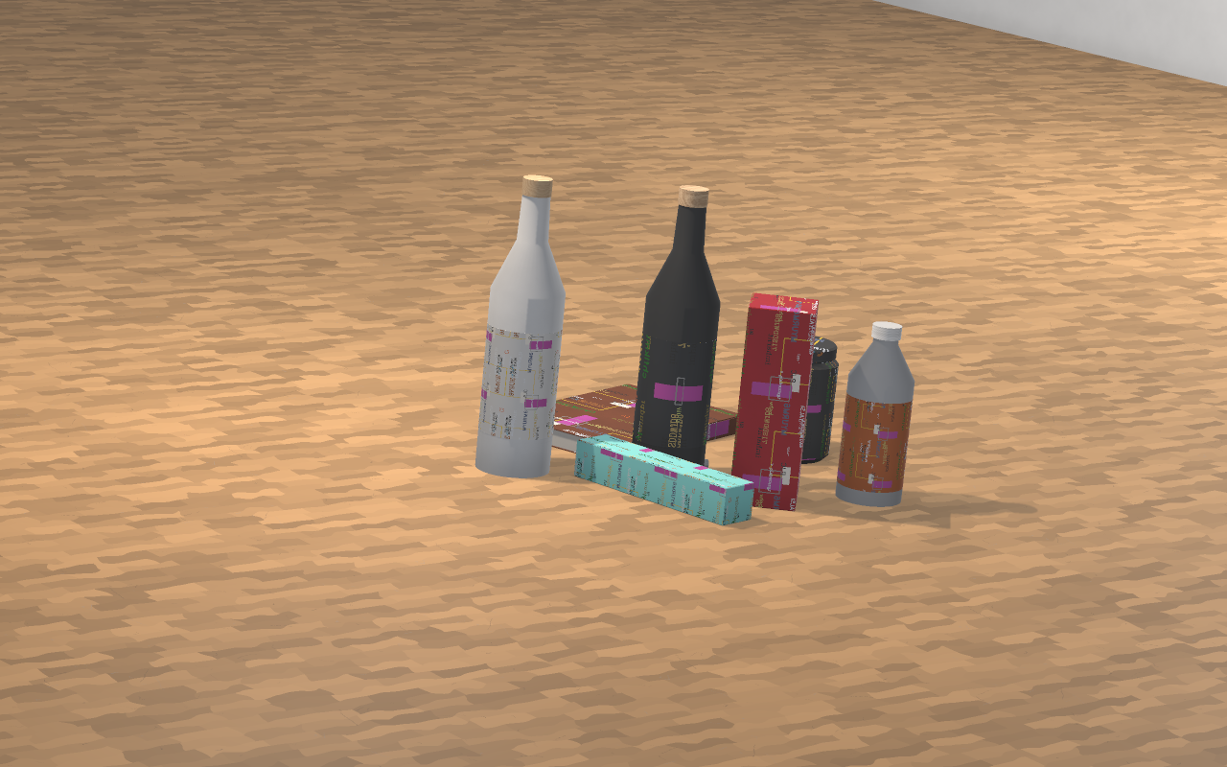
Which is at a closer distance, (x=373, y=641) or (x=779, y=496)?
(x=373, y=641)

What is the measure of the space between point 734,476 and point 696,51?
3.028 meters

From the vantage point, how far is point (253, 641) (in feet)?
10.340

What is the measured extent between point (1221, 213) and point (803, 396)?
2030 millimetres

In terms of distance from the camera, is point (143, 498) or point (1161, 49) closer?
point (143, 498)

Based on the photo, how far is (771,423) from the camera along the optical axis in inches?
145.43

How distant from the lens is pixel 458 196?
16.878 feet

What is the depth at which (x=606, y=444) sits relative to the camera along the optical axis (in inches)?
147.62

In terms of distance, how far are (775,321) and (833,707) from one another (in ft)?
2.097

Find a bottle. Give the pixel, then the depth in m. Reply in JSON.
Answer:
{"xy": [522, 348], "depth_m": 3.707}

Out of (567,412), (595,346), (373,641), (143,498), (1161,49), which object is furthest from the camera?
(1161,49)

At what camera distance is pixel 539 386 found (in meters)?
3.722

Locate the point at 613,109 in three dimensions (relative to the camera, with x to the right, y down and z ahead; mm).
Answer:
(-1, -440, 5962)

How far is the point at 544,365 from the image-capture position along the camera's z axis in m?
3.720

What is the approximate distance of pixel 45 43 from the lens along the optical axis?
6.079m

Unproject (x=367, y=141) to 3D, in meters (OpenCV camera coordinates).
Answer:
(-0.364, -0.358, 5.487)

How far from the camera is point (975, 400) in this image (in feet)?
13.941

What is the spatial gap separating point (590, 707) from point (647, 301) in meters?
0.765
